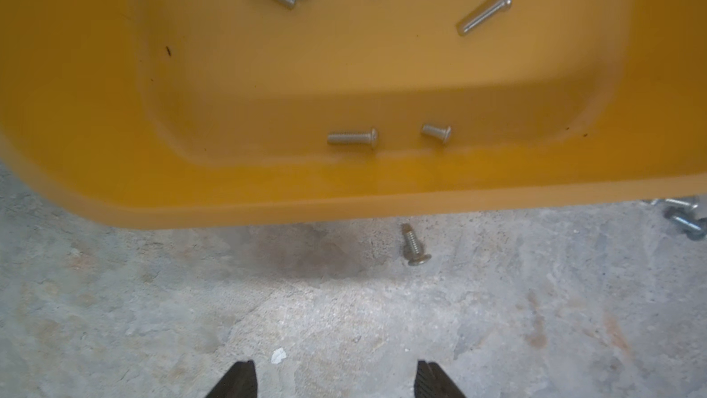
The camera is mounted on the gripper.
(1) is it lined up with the screw seen at (499, 4) within 2 inches or not
Answer in JSON.
Solution: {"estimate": false}
(2) Robot self-check: advance 6 inches in gripper direction; still short of the screw seen at (499, 4)? Answer in JSON.
Solution: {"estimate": false}
